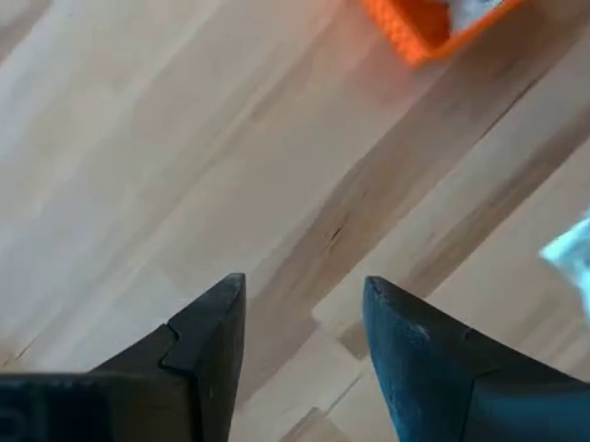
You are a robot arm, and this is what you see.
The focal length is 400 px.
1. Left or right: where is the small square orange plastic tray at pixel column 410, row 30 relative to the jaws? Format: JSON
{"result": "right"}
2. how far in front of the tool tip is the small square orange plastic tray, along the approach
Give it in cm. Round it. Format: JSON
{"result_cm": 12}
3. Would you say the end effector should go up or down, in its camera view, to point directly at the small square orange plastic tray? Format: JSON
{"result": "up"}
